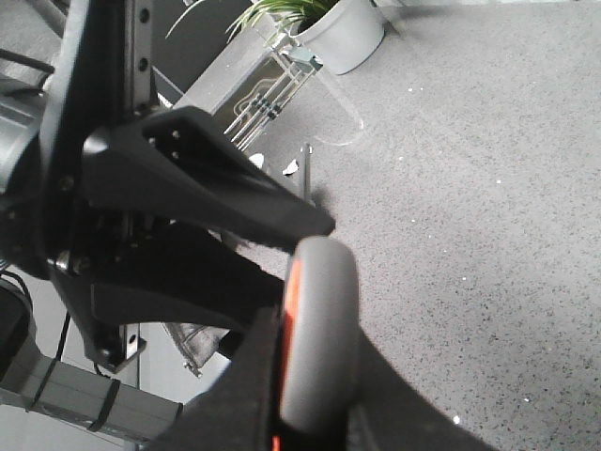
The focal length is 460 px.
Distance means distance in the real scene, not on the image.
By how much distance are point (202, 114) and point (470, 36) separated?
69.5cm

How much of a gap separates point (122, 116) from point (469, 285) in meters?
0.38

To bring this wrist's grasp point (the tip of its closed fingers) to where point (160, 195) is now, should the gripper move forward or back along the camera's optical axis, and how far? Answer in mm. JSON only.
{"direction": "forward", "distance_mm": 41}

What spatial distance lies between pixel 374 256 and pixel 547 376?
0.25 metres

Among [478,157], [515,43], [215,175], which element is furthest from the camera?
[515,43]

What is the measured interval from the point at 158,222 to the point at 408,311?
344mm

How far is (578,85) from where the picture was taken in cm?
51.9

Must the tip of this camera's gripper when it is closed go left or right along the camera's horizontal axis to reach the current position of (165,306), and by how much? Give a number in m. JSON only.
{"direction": "left", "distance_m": 0.057}

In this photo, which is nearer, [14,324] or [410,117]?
[14,324]

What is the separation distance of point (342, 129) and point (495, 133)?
1.123ft

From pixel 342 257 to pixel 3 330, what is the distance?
41.2 cm

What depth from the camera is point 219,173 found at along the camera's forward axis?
7.02 inches

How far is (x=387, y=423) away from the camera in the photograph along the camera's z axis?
66mm

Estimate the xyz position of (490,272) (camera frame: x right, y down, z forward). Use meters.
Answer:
(0.180, 0.054, 0.446)

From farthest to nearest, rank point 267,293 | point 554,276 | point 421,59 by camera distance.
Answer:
point 421,59, point 554,276, point 267,293

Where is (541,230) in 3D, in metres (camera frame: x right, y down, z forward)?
(0.224, 0.014, 0.438)

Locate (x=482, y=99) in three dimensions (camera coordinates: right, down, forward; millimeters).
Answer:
(240, -157, 625)

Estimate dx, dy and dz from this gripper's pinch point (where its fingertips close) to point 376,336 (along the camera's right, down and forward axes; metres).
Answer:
(0.076, 0.098, 0.377)

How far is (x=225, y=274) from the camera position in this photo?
199mm

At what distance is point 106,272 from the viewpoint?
0.622 feet

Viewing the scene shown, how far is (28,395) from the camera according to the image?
16.38 inches

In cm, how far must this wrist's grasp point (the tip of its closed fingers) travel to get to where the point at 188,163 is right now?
9.4

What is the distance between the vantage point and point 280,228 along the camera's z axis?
15.2 cm

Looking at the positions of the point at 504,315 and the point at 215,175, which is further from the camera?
the point at 504,315

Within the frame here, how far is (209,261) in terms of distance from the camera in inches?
7.95

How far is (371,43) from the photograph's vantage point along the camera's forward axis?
0.98 metres

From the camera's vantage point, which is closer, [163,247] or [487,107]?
[163,247]
